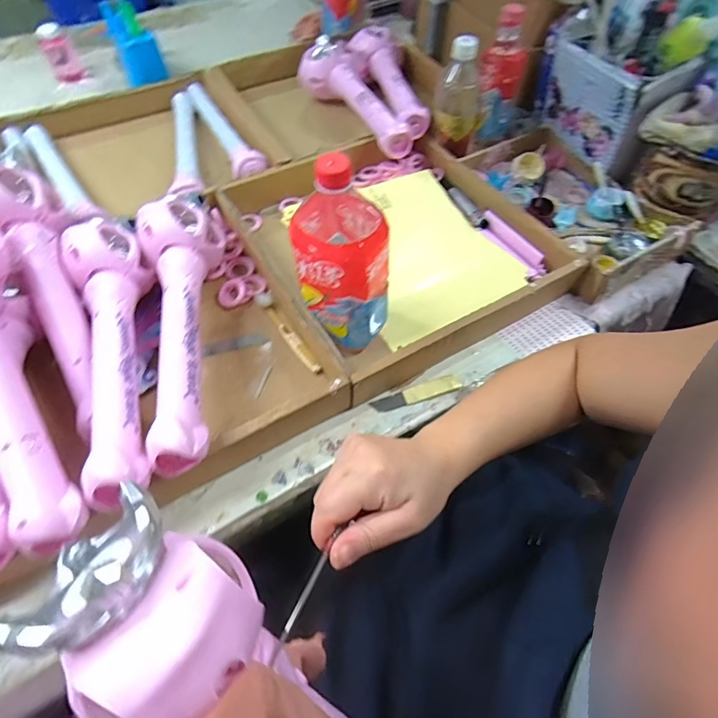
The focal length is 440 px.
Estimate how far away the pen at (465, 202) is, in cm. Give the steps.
Edge pixels: (441, 178), (486, 228)
Real size parallel to the image plane ~ 10.1 cm
Size in the image = sqrt((486 - 441)**2 + (228 - 178)**2) = 67 px
Distance from the camera = focal length * real size / size in the image = 440 * 10.1 / 67 = 66.3 cm
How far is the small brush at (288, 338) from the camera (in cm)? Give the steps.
Edge pixels: (259, 293), (319, 374)
Real size parallel to the image plane ~ 12.1 cm
Size in the image = sqrt((319 - 259)**2 + (374 - 293)**2) = 101 px
Distance from the camera = focal length * real size / size in the image = 440 * 12.1 / 101 = 52.7 cm
